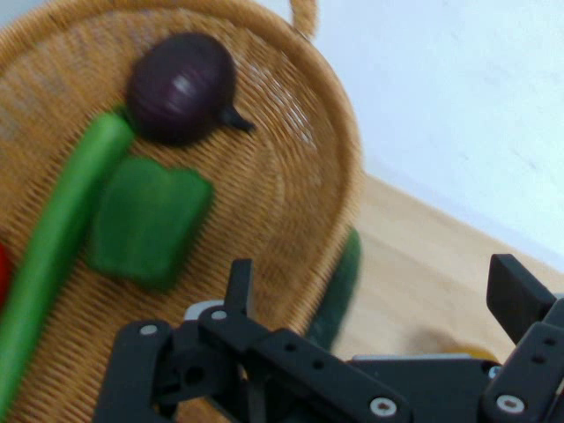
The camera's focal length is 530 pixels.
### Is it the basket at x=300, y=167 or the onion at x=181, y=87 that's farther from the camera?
The basket

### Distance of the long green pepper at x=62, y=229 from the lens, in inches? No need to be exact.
Around 14 in

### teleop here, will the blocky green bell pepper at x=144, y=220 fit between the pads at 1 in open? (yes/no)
No

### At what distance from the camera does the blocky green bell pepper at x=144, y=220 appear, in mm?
Around 313 mm

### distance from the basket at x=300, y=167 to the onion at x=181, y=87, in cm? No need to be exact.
Around 11 cm

